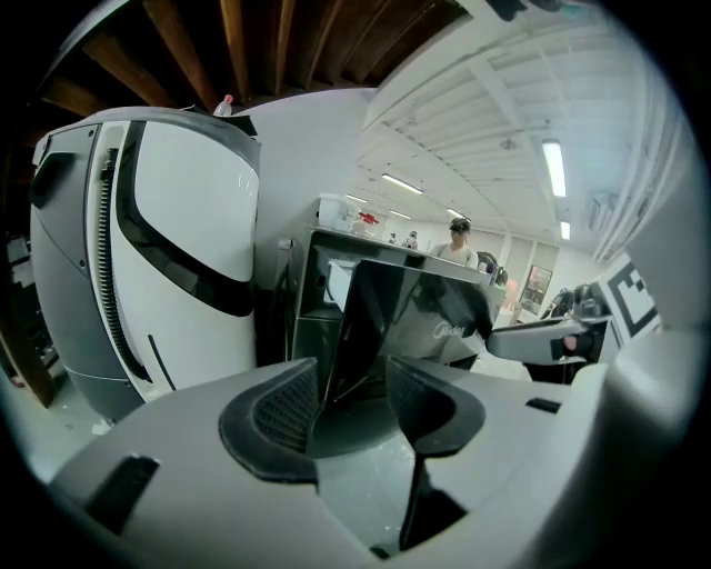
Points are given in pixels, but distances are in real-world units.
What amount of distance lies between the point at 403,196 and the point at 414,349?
16.778ft

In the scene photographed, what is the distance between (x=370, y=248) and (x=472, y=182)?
3921 millimetres

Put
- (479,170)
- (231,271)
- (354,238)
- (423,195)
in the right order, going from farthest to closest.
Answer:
1. (423,195)
2. (479,170)
3. (231,271)
4. (354,238)

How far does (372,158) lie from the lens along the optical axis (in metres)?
2.94

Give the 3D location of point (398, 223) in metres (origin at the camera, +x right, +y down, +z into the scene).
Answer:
(1.595, -2.044, 5.723)

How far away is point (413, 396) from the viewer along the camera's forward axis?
2.68 inches

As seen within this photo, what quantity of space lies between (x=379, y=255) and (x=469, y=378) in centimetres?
22.5

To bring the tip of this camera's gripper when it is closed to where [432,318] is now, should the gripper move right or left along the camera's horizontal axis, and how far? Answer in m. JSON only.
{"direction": "right", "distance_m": 0.050}

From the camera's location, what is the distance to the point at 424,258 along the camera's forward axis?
0.29 meters

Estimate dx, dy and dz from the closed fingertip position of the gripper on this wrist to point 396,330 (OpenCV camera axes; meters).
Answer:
(0.020, -0.020, -0.002)

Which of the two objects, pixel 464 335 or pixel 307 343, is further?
pixel 307 343

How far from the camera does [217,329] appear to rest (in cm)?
30.7

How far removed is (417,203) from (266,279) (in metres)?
4.78

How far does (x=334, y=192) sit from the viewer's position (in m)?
1.52

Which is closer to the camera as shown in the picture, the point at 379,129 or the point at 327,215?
the point at 327,215

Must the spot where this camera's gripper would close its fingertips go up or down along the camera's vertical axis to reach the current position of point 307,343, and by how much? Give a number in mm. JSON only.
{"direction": "down", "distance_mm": 48}

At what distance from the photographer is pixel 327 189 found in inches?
57.84

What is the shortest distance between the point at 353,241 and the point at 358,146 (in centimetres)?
176.7

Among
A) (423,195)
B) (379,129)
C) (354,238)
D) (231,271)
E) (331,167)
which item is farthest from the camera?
(423,195)

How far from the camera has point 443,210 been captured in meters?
4.65

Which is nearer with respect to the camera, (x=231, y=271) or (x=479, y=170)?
(x=231, y=271)

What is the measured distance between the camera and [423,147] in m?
2.16

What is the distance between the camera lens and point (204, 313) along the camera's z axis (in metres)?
0.28

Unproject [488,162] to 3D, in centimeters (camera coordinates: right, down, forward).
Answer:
(210.0, -184.7, 186.8)

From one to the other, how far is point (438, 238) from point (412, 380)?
614.8cm

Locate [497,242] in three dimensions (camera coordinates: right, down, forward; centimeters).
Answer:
(480.9, -127.9, 454.7)

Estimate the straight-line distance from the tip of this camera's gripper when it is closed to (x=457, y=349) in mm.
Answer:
90
